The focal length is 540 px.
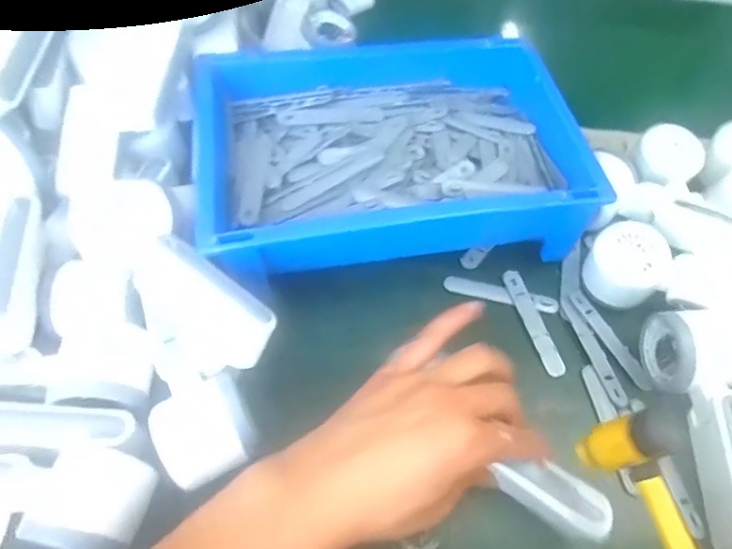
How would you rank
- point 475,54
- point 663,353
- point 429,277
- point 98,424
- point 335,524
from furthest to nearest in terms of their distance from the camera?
point 475,54 > point 429,277 > point 663,353 > point 98,424 > point 335,524

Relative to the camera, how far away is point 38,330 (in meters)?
0.38

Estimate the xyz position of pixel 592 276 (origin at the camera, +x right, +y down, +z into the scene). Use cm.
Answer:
(18.8, 0.2, 44.0)

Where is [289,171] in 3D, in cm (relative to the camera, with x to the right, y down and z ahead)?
(-6.1, -8.4, 45.1)

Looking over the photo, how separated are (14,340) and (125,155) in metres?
0.17

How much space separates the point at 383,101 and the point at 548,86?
0.15 m

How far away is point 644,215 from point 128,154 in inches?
16.76

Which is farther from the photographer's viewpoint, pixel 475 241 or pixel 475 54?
pixel 475 54

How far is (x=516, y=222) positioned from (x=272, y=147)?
0.22 metres

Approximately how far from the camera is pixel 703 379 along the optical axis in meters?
0.37

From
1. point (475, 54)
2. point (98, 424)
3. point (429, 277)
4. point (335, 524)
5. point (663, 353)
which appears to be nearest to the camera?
point (335, 524)

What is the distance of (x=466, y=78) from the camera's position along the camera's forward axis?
52.8 centimetres

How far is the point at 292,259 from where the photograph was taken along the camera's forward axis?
0.43 m

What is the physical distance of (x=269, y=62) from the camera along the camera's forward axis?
50.0cm

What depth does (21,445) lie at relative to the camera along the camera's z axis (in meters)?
0.34

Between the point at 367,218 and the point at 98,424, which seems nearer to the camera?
the point at 98,424

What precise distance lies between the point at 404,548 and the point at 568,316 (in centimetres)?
21.4

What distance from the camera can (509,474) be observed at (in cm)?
32.6

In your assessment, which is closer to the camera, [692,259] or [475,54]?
[692,259]

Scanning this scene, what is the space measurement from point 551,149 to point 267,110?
9.89 inches

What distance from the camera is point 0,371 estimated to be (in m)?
0.37

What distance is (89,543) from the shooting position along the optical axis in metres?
0.31

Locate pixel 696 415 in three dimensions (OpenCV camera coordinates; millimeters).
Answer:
(236, 101, 372)
